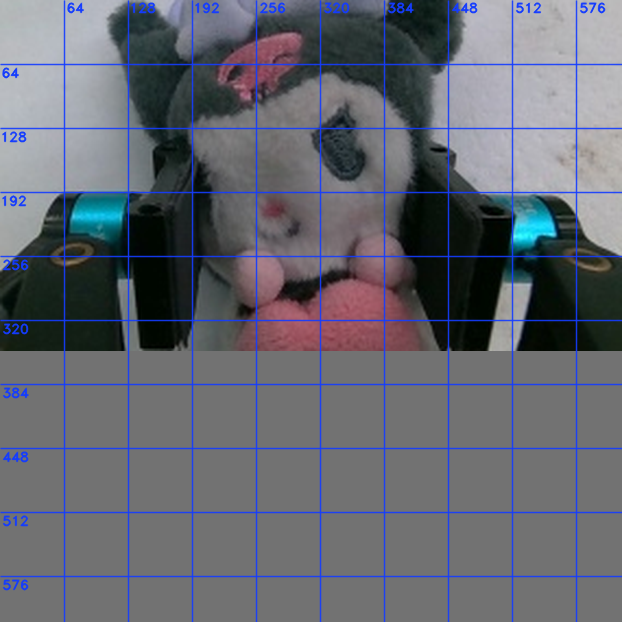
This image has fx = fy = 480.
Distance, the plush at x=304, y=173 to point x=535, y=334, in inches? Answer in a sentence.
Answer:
The distance is about 1.7 inches.
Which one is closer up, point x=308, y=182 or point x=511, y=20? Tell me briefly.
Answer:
Point x=308, y=182, I think.
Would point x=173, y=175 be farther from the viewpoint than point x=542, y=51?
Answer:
No.
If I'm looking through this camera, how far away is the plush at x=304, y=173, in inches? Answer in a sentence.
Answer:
I'd estimate 3.2 inches.
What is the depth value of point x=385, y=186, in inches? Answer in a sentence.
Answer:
It's 3.3 inches away.
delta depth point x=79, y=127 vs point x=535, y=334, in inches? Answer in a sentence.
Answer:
That's about 2.4 inches.
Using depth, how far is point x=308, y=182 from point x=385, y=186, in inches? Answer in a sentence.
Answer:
I get 0.5 inches.
